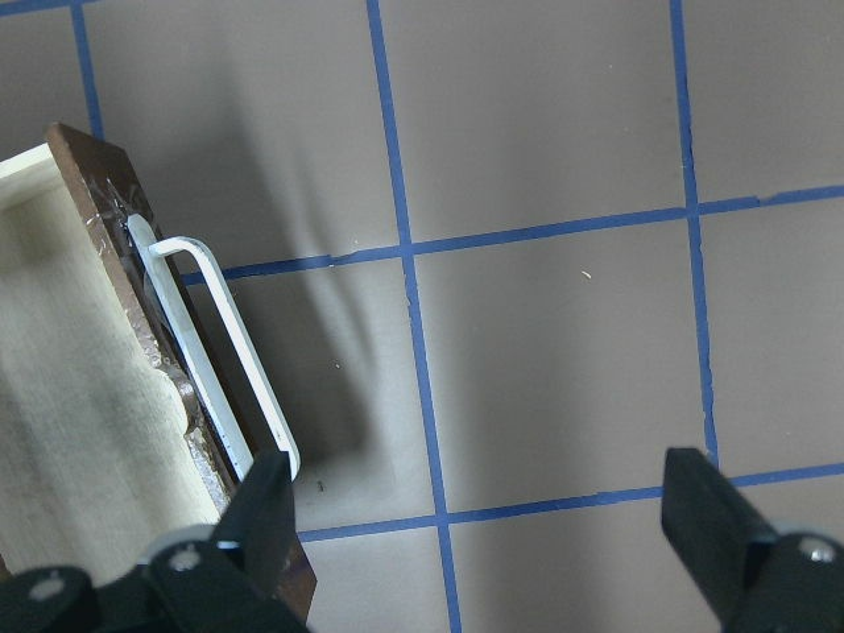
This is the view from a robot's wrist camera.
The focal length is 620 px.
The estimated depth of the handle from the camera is 36.2 cm.
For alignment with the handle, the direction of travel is left.
